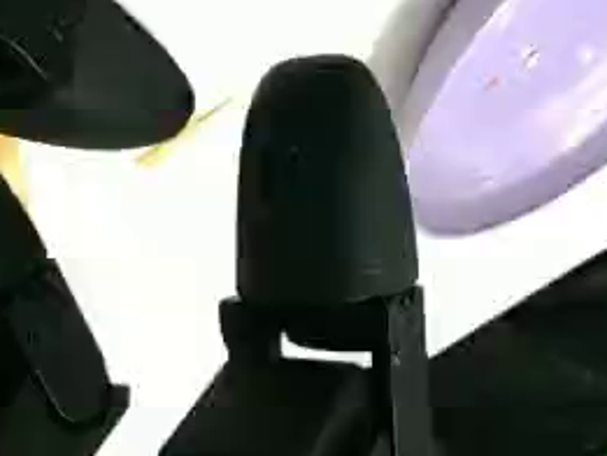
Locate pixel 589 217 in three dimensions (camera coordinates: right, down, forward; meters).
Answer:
(0.183, -0.006, 0.586)

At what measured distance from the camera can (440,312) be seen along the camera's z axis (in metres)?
0.559

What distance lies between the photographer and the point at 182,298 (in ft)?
1.207

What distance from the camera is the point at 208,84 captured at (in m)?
0.286

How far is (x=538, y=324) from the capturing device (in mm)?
1014

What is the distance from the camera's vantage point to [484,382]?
0.980m

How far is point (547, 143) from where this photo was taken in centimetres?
43.3

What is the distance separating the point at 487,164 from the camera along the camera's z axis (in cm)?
41.2

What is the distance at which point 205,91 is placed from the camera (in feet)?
0.941

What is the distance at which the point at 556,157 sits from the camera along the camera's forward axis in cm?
44.2

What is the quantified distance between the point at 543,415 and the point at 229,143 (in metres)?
0.749

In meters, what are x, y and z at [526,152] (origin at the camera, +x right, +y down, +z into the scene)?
(0.103, -0.034, 0.428)

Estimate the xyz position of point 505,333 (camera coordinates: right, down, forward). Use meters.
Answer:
(0.225, 0.119, 1.008)
